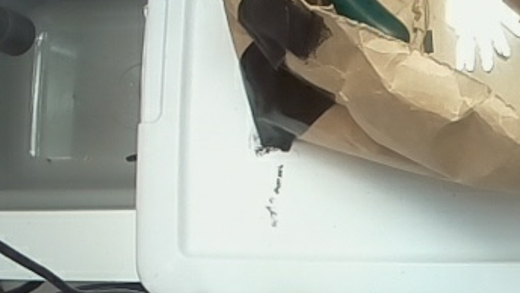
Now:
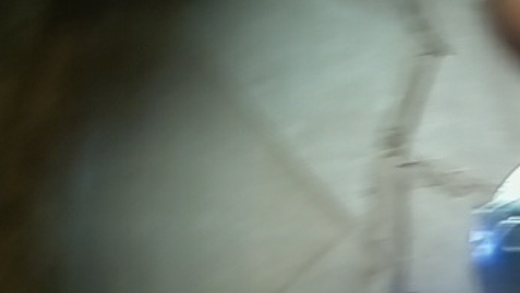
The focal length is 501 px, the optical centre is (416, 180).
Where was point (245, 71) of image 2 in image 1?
out of view
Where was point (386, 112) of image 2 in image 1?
out of view
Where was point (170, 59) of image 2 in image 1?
out of view
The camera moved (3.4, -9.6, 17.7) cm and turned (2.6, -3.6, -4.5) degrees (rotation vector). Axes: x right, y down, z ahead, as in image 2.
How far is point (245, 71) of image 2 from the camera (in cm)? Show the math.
Match in image 1: out of view, so can't triangulate
Depth ≈ 13.0 cm
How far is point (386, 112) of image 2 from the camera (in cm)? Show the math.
Match in image 1: out of view, so can't triangulate
Depth ≈ 12.5 cm
